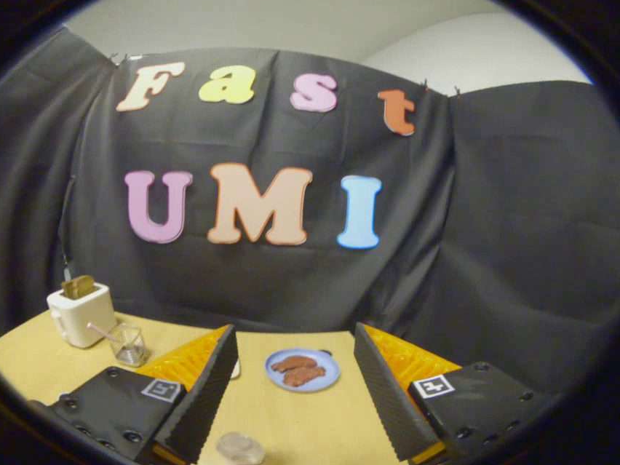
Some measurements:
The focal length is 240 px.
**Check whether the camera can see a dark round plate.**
No.

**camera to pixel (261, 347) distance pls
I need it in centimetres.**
61.3 cm.

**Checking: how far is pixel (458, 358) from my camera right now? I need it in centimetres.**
73.3 cm.

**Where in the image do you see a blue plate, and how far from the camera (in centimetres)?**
(303, 368), 51.7 cm

